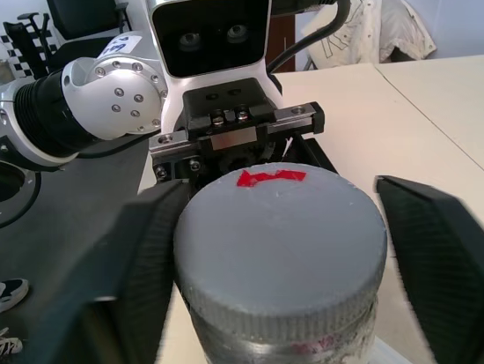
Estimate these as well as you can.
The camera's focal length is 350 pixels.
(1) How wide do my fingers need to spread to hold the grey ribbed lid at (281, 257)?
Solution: approximately 46 mm
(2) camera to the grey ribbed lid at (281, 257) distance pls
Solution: approximately 71 mm
